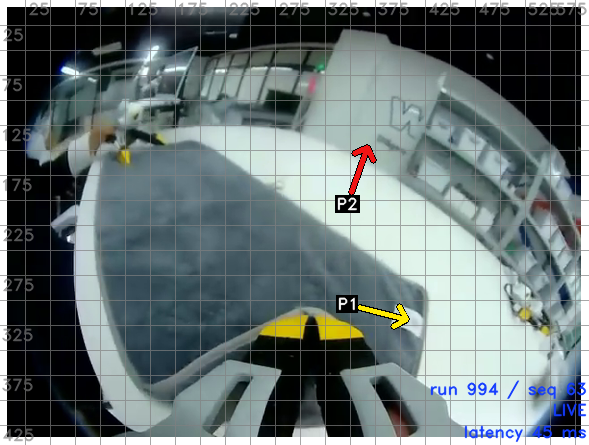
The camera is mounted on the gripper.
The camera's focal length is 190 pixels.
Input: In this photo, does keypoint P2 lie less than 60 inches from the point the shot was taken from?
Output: No
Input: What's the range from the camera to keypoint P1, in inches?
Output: 7.7 inches
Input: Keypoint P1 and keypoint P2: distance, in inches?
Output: 107.0 inches
